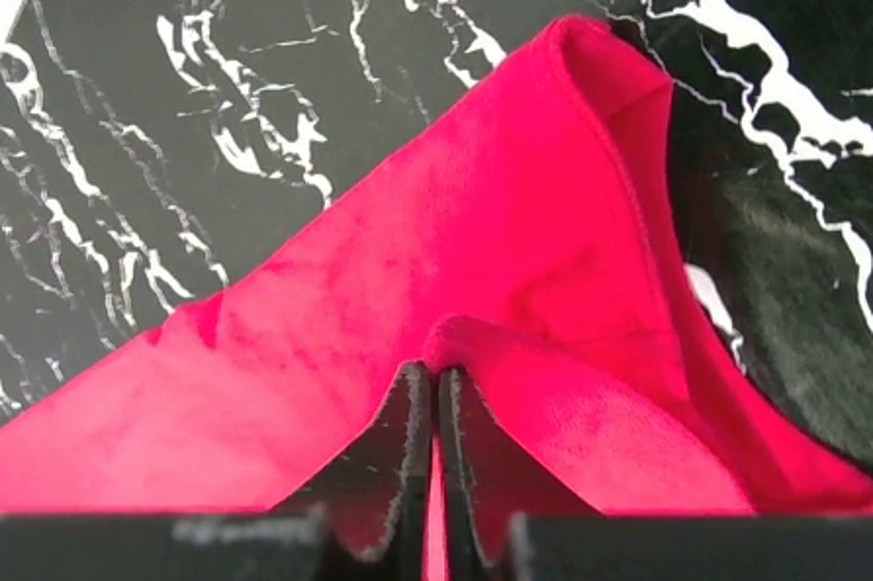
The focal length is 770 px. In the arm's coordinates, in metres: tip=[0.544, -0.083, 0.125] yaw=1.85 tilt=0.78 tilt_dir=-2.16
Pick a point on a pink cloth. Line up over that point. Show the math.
Pink cloth: pixel (507, 251)
Going straight down, the gripper lands at: (494, 339)
Offset right in the image: about -0.029 m
Offset up in the image: about 0.001 m
Image right, in the arm's axes = (cos(yaw), sin(yaw)) = (cos(1.85), sin(1.85)) = (-0.276, 0.961)
Image up, in the arm's axes = (-sin(yaw), cos(yaw)) = (-0.961, -0.276)
Move = offset right * image right + offset up * image up = -0.029 * (-0.276, 0.961) + 0.001 * (-0.961, -0.276) = (0.007, -0.028) m
Goal = tip + move = (0.544, -0.083) + (0.007, -0.028) = (0.551, -0.111) m
Distance to move = sqrt(0.007^2 + (-0.028)^2) = 0.029 m
Already lined up (within 0.02 m)? 0.029 >= 0.02, so no
